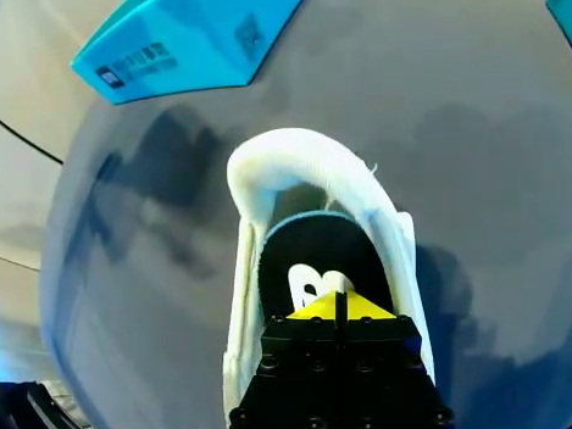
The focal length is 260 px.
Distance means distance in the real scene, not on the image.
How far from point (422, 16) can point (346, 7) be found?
0.10 m

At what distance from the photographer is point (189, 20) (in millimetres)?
172

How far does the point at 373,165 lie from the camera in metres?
0.18

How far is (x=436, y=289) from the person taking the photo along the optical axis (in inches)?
5.69

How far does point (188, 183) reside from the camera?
0.25 m

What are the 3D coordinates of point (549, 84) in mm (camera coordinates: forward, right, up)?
(129, 261, 134)

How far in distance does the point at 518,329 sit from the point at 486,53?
0.876 ft

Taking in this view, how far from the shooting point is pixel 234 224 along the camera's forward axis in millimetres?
214

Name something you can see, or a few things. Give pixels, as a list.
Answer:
- shoe (303, 160)
- dark insole (309, 258)

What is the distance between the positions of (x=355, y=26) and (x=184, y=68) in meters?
0.20

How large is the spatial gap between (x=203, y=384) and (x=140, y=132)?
32.3cm

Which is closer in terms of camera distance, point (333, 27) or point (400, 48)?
point (400, 48)

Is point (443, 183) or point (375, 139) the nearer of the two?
point (443, 183)

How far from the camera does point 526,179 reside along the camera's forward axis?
0.430ft

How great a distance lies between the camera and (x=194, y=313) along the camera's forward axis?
20.9cm

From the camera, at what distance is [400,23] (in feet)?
0.69

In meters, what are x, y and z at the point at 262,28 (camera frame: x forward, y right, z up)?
(0.236, -0.038, 0.207)
